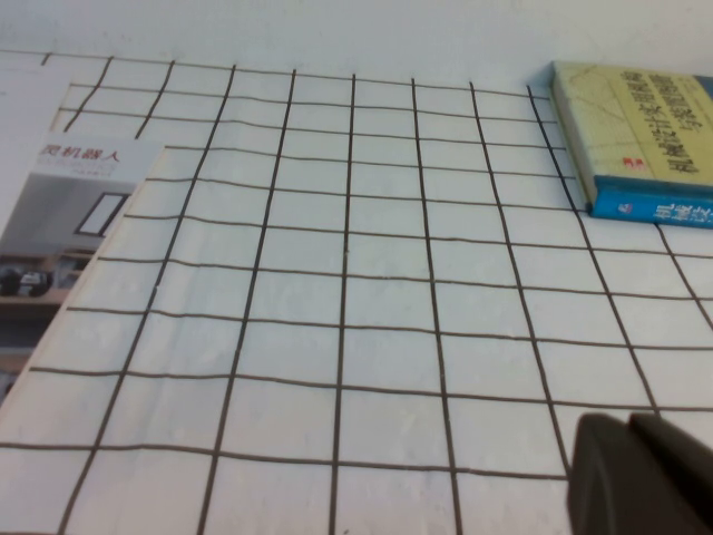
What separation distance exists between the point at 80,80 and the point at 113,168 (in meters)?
0.122

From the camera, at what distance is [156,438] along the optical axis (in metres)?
0.281

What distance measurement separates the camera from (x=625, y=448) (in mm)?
101

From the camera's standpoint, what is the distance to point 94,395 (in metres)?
0.295

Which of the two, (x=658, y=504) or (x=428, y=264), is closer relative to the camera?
(x=658, y=504)

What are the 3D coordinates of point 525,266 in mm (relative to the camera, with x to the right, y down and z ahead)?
(99, -9, 391)

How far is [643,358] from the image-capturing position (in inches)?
13.59

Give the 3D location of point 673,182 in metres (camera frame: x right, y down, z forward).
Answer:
(0.200, -0.063, 0.429)

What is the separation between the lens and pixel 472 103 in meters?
0.538

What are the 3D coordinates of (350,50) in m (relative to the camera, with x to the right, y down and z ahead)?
(-0.003, -0.186, 0.546)

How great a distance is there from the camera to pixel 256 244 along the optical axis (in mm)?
383

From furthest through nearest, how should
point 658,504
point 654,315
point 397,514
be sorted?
1. point 654,315
2. point 397,514
3. point 658,504

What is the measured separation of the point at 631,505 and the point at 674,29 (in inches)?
21.84

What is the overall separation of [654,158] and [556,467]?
250mm

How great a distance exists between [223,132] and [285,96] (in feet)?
0.235

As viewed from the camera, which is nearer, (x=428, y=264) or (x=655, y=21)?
(x=428, y=264)

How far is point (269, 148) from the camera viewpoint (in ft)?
1.511

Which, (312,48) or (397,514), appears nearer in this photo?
(397,514)

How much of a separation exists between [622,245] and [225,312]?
0.799 ft

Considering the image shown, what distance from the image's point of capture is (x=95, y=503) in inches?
10.15

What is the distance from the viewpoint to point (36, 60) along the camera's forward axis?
0.518m

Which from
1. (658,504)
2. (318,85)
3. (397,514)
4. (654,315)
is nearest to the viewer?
(658,504)

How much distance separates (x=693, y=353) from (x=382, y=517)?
19.3 centimetres
